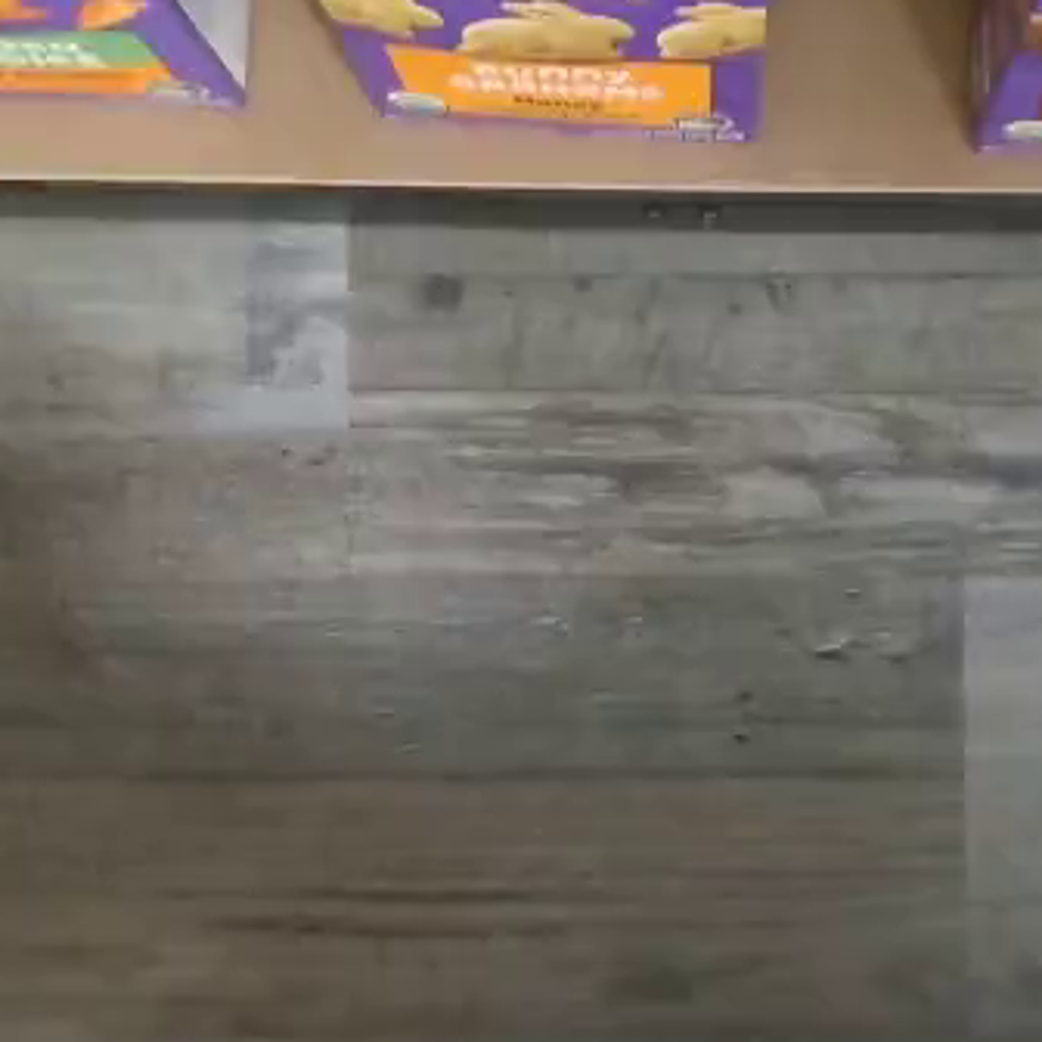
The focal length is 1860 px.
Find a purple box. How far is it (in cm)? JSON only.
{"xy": [578, 10], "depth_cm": 56.3}
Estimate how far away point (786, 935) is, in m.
0.745
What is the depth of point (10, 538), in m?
0.747
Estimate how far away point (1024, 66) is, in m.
0.600
